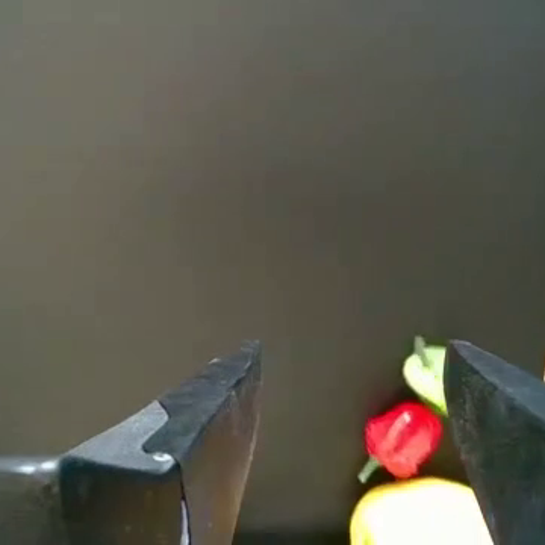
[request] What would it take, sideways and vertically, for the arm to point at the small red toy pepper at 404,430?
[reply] 4.4 cm right, 9.6 cm down
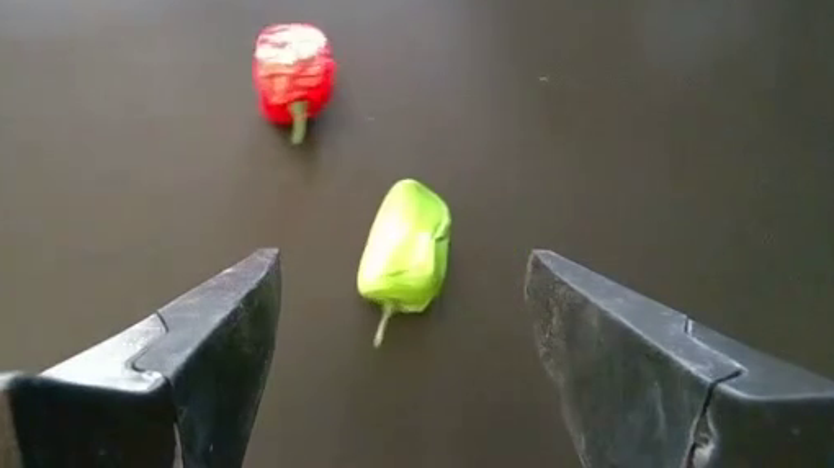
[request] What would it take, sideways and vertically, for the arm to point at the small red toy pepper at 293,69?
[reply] 3.2 cm left, 3.0 cm up
